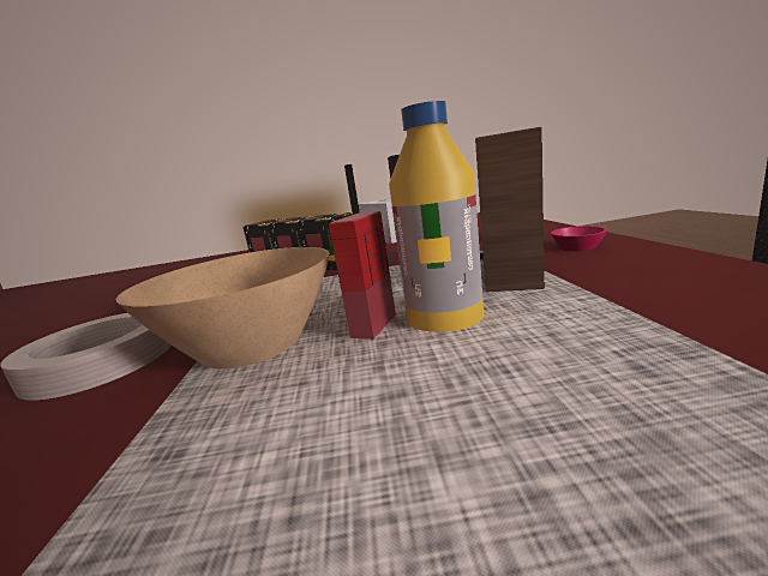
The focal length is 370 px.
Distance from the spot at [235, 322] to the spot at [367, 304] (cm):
8.7 centimetres
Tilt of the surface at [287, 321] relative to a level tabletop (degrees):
58°
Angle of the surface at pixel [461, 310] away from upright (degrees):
1°
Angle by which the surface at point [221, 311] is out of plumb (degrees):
25°
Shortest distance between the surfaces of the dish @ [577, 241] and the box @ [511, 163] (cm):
3.9 centimetres
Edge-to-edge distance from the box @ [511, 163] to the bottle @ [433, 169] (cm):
3.0 centimetres
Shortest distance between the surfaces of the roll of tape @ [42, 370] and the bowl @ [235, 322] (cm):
2.1 centimetres
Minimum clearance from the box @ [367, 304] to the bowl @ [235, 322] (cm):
0.8 centimetres
